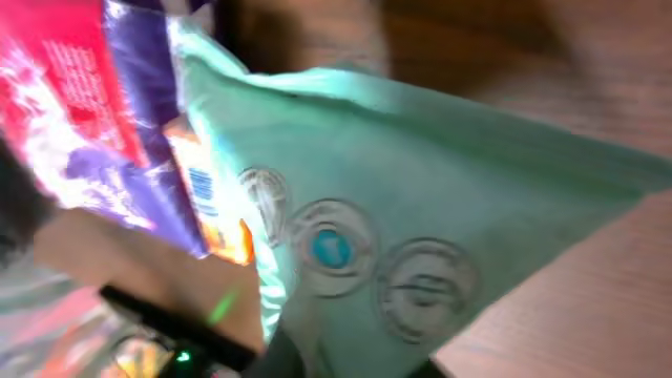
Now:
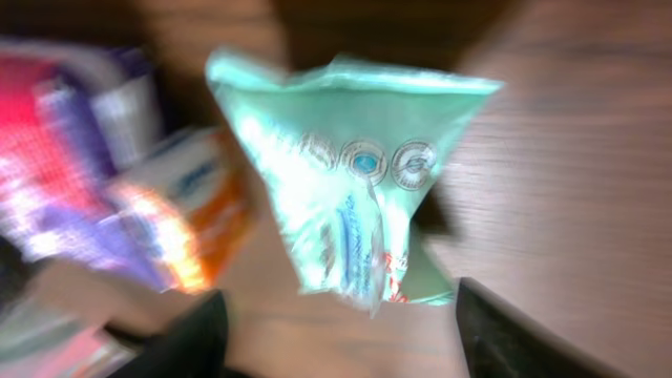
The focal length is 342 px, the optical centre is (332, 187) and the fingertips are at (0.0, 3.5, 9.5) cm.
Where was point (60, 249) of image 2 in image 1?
[78, 204]
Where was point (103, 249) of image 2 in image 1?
[132, 207]
